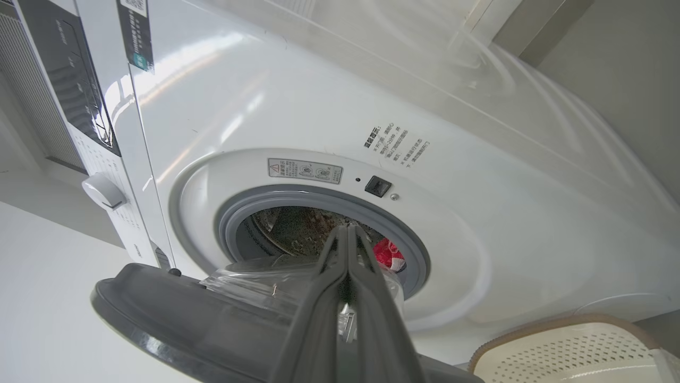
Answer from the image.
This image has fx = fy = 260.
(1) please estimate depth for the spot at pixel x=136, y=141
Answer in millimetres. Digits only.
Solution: 262
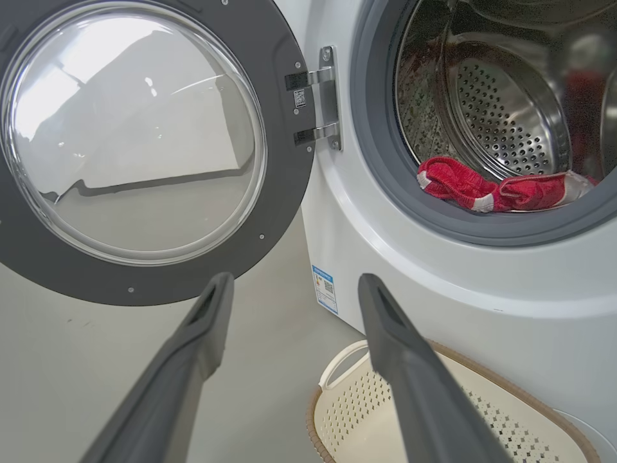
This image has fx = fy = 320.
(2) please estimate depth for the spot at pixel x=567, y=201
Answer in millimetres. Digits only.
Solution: 378
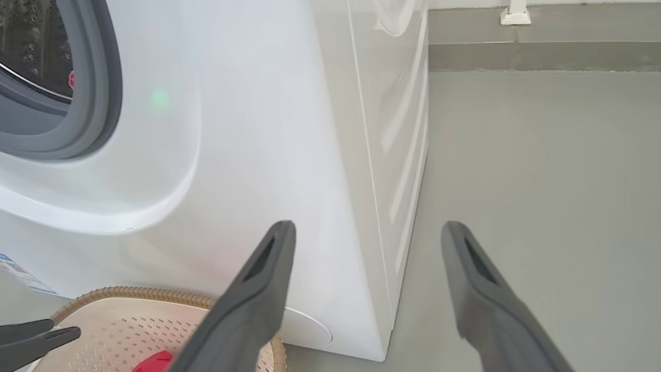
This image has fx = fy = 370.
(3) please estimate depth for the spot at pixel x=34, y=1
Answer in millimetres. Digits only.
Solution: 494
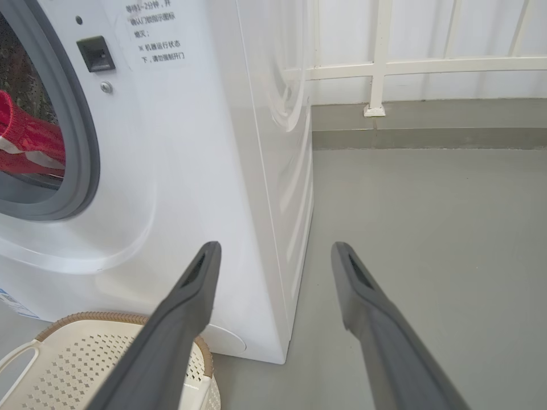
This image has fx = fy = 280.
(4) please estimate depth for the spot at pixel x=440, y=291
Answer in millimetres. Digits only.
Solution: 505
